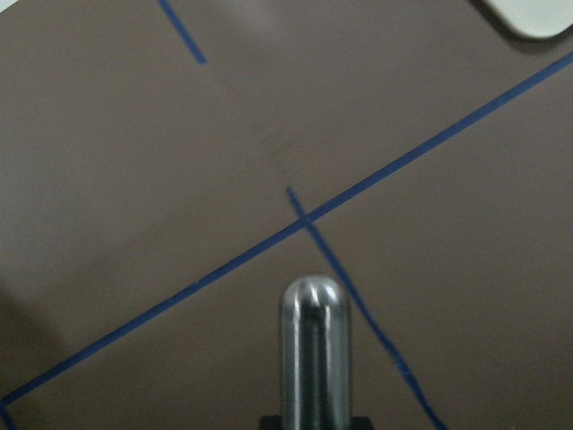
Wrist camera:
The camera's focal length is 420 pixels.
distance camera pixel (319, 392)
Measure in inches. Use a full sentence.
Measured from the camera, pixel (319, 392) is 4.4 inches away.
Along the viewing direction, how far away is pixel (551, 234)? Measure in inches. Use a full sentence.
From the viewpoint of this photo, pixel (551, 234) is 16.1 inches away.
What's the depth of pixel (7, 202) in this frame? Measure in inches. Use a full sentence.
The camera sees pixel (7, 202) at a depth of 18.3 inches.
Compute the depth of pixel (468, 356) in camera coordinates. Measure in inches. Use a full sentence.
Seen from the camera, pixel (468, 356) lies at a depth of 16.0 inches.
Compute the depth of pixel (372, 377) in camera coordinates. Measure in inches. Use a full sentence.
The distance from the camera to pixel (372, 377) is 16.3 inches.
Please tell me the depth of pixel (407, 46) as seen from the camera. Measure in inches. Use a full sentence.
The image puts pixel (407, 46) at a depth of 17.3 inches.
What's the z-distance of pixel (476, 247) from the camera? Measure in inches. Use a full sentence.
Relative to the camera, pixel (476, 247) sits at a depth of 16.3 inches.
